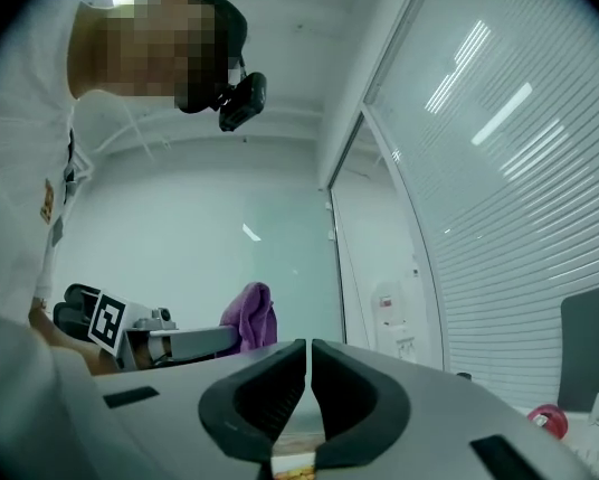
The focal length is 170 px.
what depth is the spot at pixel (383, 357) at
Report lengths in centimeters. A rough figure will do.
Looks like 7 cm.
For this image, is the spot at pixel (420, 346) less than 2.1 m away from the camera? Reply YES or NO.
YES
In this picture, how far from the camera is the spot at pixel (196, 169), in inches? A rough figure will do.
It's about 74 in away.
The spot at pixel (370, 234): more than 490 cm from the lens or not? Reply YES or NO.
NO
